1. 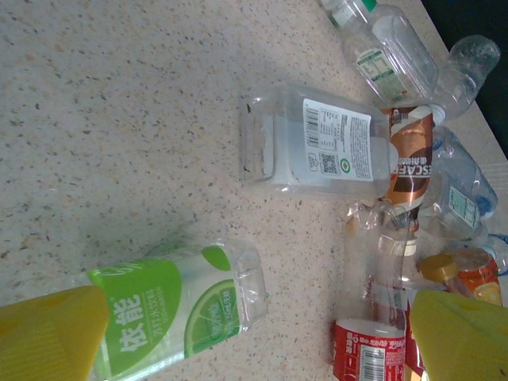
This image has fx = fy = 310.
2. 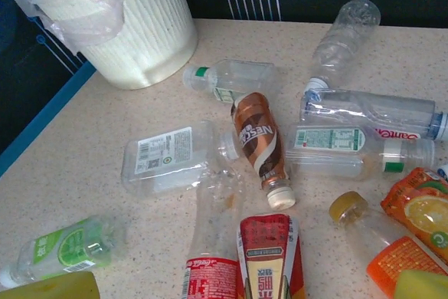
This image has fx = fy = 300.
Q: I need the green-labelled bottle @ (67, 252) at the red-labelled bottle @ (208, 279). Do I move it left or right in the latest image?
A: right
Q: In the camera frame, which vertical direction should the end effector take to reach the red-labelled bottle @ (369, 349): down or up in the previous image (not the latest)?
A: down
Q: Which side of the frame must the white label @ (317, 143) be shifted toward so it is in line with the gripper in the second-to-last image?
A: left
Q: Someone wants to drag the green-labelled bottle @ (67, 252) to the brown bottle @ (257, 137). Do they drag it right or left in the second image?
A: right
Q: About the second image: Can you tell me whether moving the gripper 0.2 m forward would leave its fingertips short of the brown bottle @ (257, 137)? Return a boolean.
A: true
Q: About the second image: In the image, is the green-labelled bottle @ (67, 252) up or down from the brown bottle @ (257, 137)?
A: down
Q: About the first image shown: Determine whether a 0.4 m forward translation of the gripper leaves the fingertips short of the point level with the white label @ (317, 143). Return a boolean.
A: false
